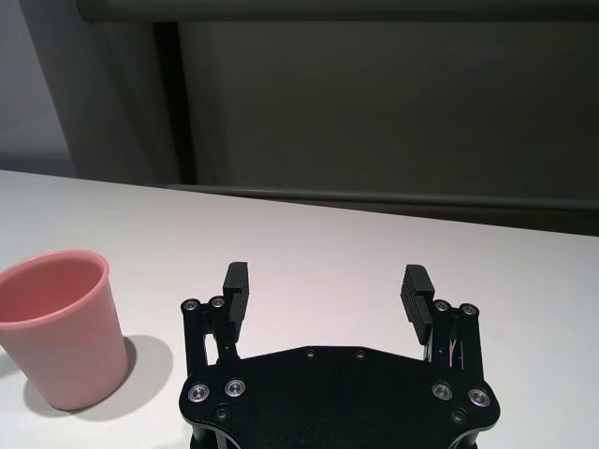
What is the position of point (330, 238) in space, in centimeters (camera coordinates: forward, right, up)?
(40.8, 3.2, -1.1)

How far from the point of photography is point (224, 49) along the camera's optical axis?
2.739 ft

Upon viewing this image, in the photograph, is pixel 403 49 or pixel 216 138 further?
pixel 216 138

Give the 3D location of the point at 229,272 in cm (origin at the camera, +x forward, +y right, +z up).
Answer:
(15.9, -3.1, -1.9)

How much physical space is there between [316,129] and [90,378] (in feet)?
2.55

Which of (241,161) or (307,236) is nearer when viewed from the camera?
(307,236)

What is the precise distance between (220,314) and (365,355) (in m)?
0.06

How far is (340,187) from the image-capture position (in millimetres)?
983

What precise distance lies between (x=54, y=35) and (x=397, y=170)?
0.74 meters

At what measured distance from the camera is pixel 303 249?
0.39 m

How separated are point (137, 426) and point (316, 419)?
0.589ft

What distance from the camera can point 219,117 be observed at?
36.19 inches

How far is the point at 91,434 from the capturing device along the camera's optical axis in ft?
0.72

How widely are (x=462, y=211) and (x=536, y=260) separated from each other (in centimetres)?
52.4

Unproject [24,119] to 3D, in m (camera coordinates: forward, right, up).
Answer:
(0.583, -0.442, 0.175)

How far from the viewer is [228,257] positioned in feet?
1.24

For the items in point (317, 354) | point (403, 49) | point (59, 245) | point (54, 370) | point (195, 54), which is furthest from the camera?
point (195, 54)

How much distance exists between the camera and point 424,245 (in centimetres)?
39.6

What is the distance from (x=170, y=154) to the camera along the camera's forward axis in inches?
38.50

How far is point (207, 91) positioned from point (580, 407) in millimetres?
897

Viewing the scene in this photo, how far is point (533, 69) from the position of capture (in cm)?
79.0

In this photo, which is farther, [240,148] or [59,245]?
[240,148]

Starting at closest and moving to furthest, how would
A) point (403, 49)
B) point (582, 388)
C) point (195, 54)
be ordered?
point (582, 388), point (403, 49), point (195, 54)
